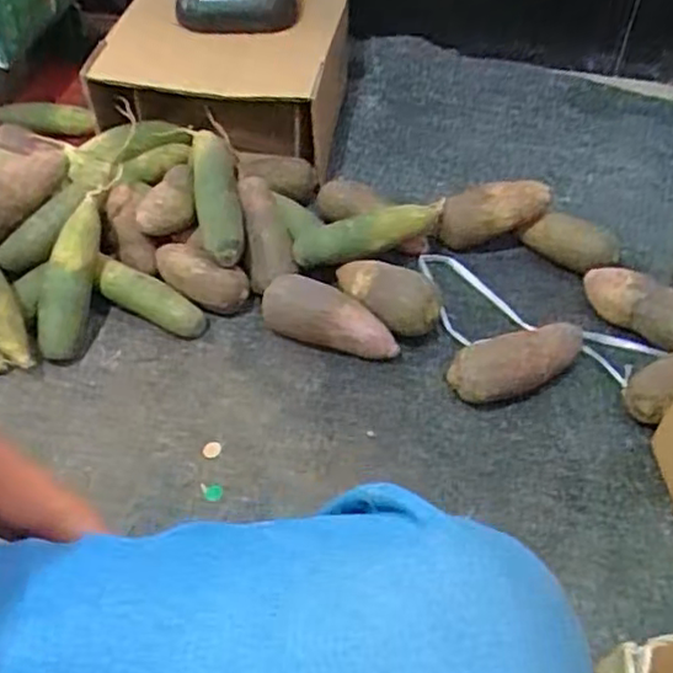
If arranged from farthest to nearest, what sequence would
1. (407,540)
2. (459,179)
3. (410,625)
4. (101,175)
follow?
(459,179) → (101,175) → (407,540) → (410,625)

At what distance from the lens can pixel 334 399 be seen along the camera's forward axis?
861 millimetres

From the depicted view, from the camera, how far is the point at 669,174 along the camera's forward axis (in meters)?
1.15

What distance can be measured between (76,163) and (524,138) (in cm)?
69.9

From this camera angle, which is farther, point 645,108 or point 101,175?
point 645,108

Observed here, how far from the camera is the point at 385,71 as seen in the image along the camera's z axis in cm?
125.4

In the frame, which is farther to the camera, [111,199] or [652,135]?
[652,135]

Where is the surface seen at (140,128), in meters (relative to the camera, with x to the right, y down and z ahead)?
(-0.283, -0.301, 1.048)

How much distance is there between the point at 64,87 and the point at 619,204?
34.09 inches

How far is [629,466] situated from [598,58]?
813 mm

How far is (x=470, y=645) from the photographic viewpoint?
8.73 inches

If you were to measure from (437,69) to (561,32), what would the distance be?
213 millimetres

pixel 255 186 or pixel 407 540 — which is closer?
pixel 407 540

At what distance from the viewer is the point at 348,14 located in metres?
1.20

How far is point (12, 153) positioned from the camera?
102.5 cm

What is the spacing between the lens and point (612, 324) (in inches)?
36.42

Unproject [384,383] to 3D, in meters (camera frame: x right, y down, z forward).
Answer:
(0.057, 0.056, 0.873)

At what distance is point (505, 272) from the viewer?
1035 millimetres

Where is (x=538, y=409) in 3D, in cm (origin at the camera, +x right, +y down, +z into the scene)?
(23.8, 8.5, 86.6)

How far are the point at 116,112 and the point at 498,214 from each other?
55.9 centimetres

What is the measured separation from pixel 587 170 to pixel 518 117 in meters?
0.14

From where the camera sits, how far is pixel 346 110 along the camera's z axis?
1248 mm

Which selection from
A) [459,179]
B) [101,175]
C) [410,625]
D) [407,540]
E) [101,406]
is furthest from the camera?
[459,179]
